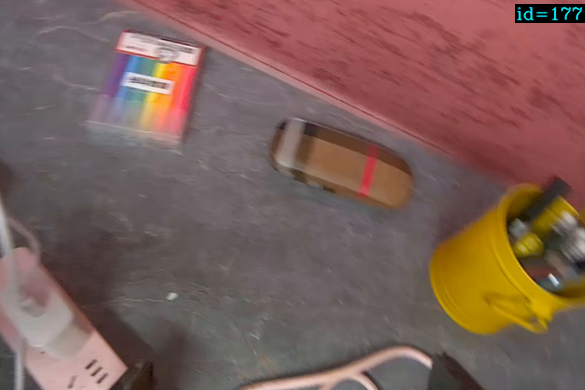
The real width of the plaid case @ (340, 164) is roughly 0.065m.
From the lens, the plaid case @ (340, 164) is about 0.409m away.
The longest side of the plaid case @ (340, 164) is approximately 0.160m.
